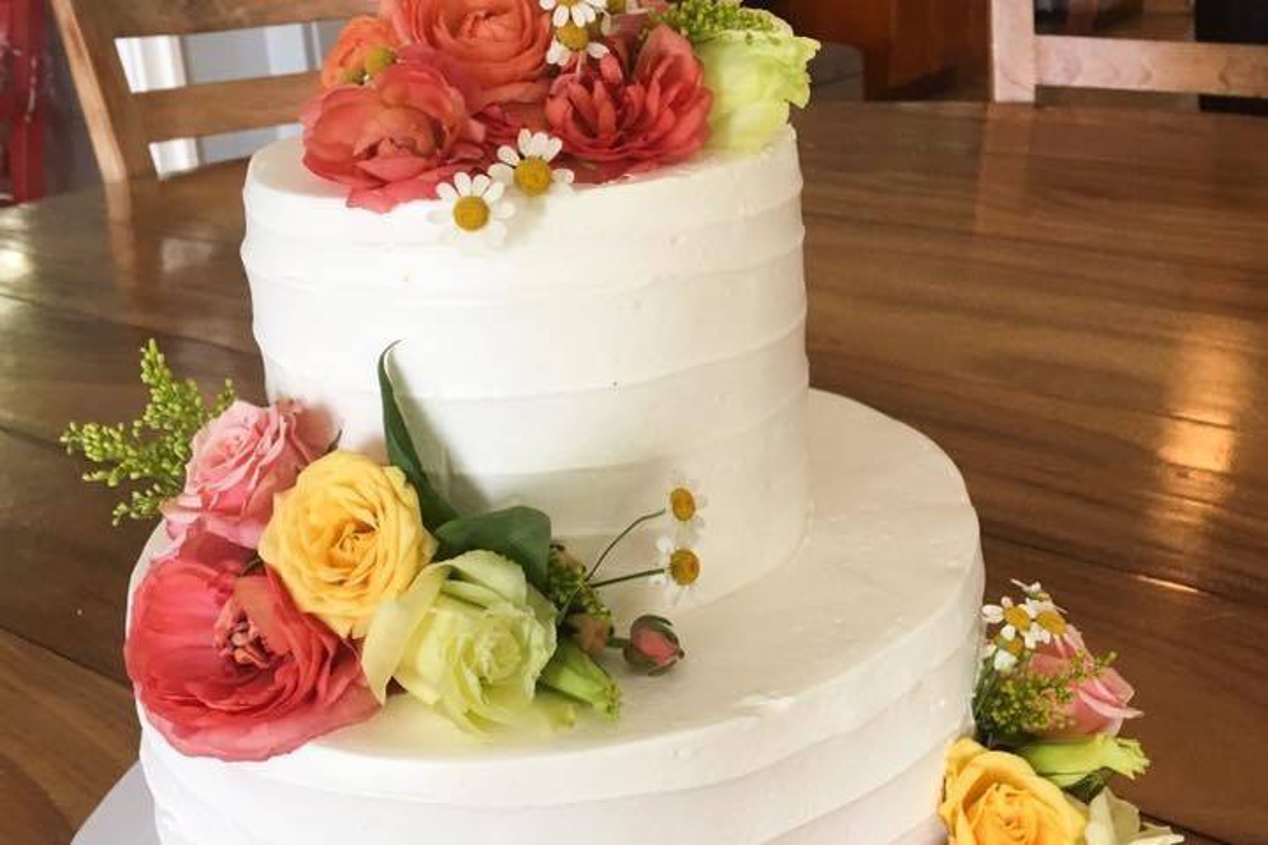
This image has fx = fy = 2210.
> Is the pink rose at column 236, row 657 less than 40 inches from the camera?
Yes
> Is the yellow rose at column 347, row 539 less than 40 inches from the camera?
Yes
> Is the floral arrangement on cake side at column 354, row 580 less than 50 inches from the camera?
Yes
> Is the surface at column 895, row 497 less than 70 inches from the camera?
Yes
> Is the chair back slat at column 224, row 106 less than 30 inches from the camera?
No
